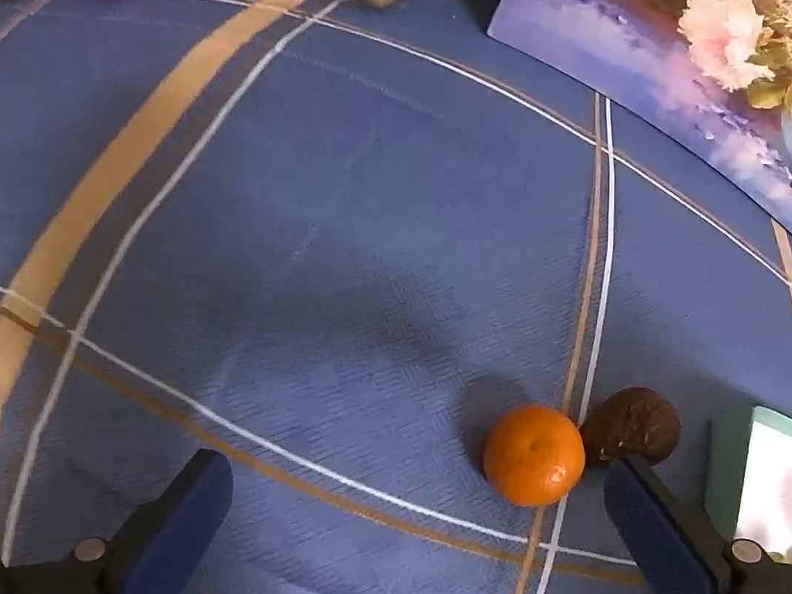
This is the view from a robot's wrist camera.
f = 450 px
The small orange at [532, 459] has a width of 1.3 in.
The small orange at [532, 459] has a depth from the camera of 5.4 in.
